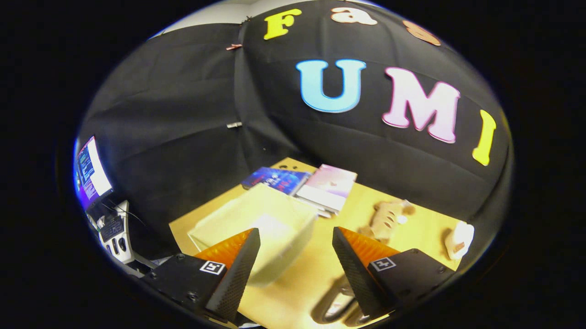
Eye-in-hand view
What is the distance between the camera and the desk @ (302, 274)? 31.6 centimetres.
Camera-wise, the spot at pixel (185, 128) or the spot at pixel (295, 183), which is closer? The spot at pixel (295, 183).
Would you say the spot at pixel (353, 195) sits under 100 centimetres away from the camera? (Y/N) Y.
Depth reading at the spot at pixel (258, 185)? 42.6 centimetres.
